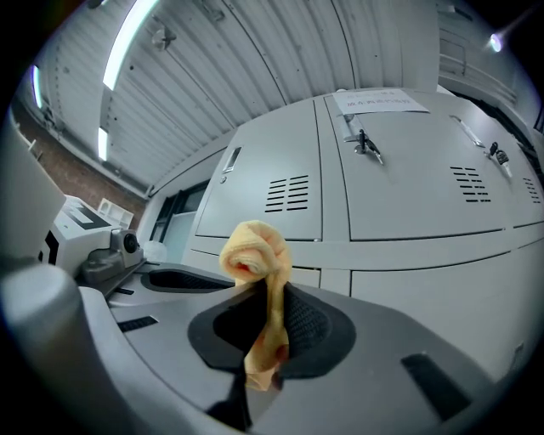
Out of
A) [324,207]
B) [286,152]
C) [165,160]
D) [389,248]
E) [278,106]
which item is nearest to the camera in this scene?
[389,248]

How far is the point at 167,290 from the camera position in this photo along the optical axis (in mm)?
80

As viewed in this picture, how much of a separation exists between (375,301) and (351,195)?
0.393 feet

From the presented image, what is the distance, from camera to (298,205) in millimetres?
174

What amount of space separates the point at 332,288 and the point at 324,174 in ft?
0.489

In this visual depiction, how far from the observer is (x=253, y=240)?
0.294 ft

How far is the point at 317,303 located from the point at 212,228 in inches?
9.03

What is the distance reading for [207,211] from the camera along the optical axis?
0.275 meters

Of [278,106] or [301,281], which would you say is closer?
[301,281]

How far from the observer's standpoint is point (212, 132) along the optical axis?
61.85 inches

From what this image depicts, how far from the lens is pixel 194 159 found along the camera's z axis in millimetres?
1912

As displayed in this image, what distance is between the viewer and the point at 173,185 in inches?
98.70

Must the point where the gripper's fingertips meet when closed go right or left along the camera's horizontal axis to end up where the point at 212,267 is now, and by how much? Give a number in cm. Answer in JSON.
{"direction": "left", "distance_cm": 9.7}

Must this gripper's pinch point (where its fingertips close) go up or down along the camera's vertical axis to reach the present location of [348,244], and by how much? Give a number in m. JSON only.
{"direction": "up", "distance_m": 0.026}

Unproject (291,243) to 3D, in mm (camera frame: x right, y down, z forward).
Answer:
(23, 30, 156)

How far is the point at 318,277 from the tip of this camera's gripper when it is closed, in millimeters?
59

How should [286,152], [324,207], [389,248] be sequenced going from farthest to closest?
[286,152]
[324,207]
[389,248]

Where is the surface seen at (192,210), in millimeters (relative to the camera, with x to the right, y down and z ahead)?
(-1504, -159, 2172)

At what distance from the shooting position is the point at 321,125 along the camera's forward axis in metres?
0.227

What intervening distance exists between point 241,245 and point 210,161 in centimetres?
213.2

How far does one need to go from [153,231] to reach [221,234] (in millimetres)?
3956

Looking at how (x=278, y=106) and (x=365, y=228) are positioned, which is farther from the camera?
(x=278, y=106)

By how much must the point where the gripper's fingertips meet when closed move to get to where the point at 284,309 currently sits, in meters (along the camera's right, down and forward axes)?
(0.017, 0.026, -0.009)

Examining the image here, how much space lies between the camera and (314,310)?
62 millimetres

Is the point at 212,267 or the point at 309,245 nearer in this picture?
the point at 309,245

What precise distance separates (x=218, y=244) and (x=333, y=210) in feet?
0.621

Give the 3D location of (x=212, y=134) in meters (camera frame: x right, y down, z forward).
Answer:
(-0.900, -1.243, 1.595)
